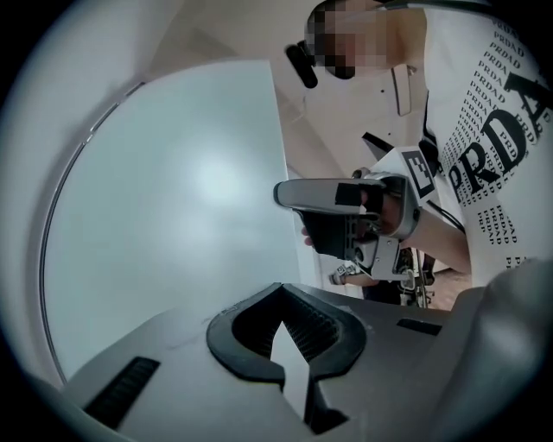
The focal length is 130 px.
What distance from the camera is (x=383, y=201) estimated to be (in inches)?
4.14

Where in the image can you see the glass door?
(173,216)

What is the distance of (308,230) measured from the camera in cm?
16.0

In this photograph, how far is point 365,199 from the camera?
0.351 ft

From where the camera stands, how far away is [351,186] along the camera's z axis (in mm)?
99

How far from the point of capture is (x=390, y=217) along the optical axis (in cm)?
10.3

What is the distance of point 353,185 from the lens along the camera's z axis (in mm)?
98

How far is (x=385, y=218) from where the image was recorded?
4.19 inches
